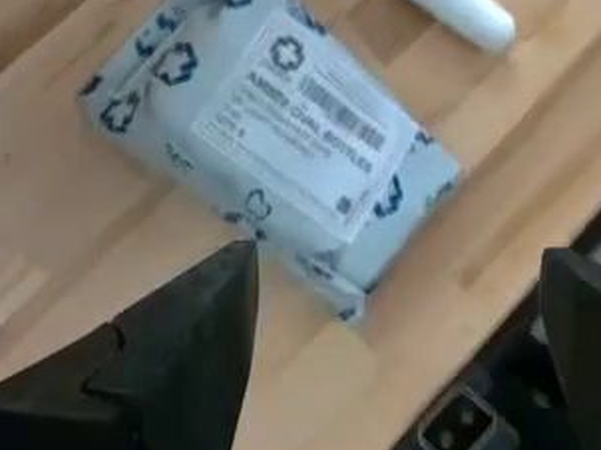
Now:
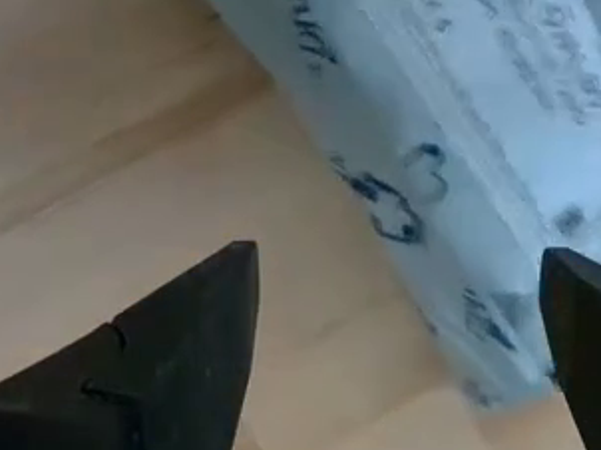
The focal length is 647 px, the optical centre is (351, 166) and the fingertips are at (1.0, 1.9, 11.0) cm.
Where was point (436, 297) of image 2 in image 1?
[288, 264]
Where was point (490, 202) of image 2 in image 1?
[296, 208]
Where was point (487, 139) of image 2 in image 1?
[283, 178]
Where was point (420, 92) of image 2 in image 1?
[243, 167]
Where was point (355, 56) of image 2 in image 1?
[204, 161]
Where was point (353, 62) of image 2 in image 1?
[204, 163]
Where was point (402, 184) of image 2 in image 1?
[247, 211]
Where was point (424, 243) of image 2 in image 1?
[267, 238]
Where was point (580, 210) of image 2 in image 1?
[348, 199]
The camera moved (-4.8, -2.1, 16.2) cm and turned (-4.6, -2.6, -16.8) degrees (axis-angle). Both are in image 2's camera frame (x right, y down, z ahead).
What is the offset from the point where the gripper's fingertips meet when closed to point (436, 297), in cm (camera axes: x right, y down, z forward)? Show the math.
Match in image 1: (288, 264)
Lens distortion: small
Corrected for the turn = (288, 264) rotated by (4.6, 2.6, 16.8) degrees = (300, 194)
Disparity in x = 300 − 436 = -136 px
Pixels from centre = 300 − 351 = -51 px
Depth = (focal length × move right − pixels from centre × move ahead) ÷ disparity = (647 × (-4.8) − (-51) × 16.2) ÷ (-136) = (-3105.6 − (-826.2)) ÷ (-136) = -2279.4 ÷ (-136) = 16.8 cm
Right of the camera = (x − centre x) × depth ÷ focal length = (436 − 351) × 16.8 ÷ 647 = 2.2 cm
Down from the camera = (y − centre y) × depth ÷ focal length = (297 − 166) × 16.8 ÷ 647 = 3.4 cm
Offset = (right, down, depth) − fingertips = (2.2, 3.4, 16.8) − (1.0, 1.9, 11.0) = (1.2, 1.5, 5.8) cm
If I closed now, would that point be between the fingertips? no
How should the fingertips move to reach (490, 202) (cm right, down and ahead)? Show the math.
Match in image 1: (296, 208)
Lens distortion: small
Corrected for the turn = (296, 208) rotated by (4.6, 2.6, 16.8) degrees = (323, 143)
Disparity in x = 323 − 490 = -167 px
Pixels from centre = 323 − 351 = -28 px
Depth = (focal length × move right − pixels from centre × move ahead) ÷ disparity = (647 × (-4.8) − (-28) × 16.2) ÷ (-167) = (-3105.6 − (-453.6)) ÷ (-167) = -2652 ÷ (-167) = 15.9 cm
Right of the camera = (x − centre x) × depth ÷ focal length = (490 − 351) × 15.9 ÷ 647 = 3.4 cm
Down from the camera = (y − centre y) × depth ÷ focal length = (202 − 166) × 15.9 ÷ 647 = 0.9 cm
Offset = (right, down, depth) − fingertips = (3.4, 0.9, 15.9) − (1.0, 1.9, 11.0) = (2.4, -1.0, 4.9) cm
If I closed now, would that point be between the fingertips? no
